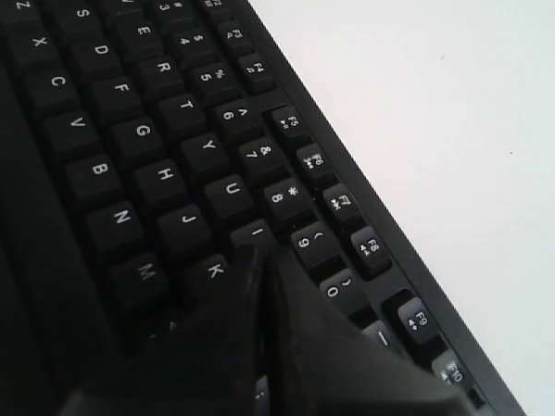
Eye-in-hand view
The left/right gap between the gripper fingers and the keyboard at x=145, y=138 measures 4.0 cm to the left.
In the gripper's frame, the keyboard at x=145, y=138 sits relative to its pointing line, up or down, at 3.0 cm up.
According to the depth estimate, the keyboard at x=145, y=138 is 16.1 cm from the camera.
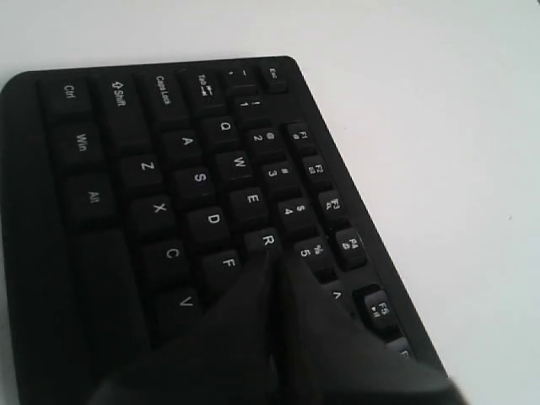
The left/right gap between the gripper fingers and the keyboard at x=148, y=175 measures 4.9 cm to the left.
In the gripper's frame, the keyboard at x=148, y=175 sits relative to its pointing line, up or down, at 2.0 cm up.
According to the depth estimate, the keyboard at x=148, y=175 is 16.6 cm from the camera.
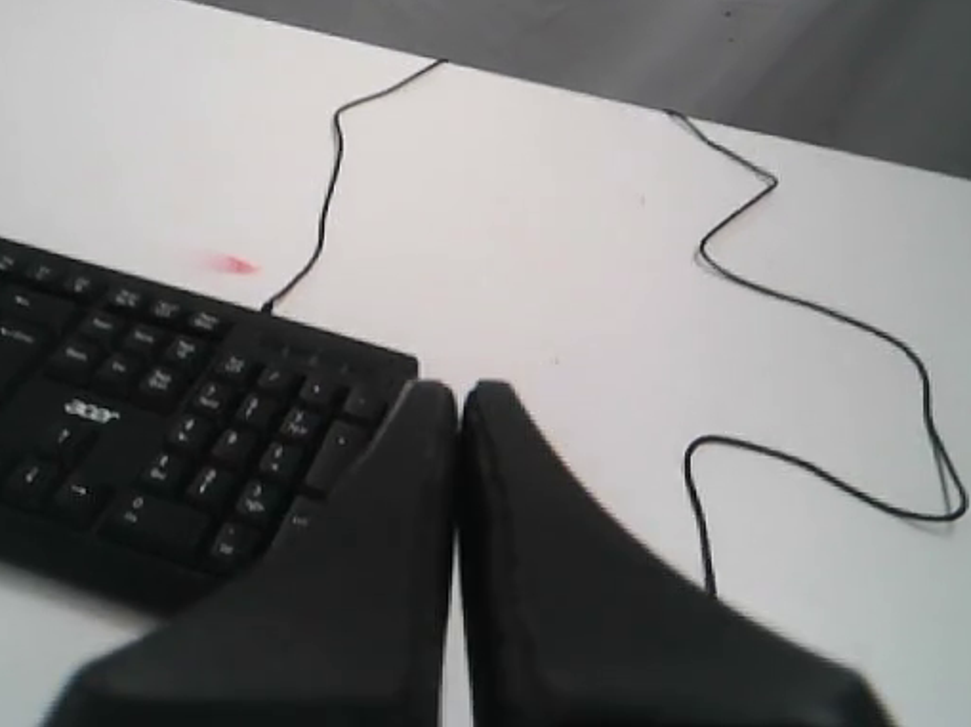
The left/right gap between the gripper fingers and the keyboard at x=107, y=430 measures 13.0 cm to the left.
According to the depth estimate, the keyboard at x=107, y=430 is 36.6 cm from the camera.
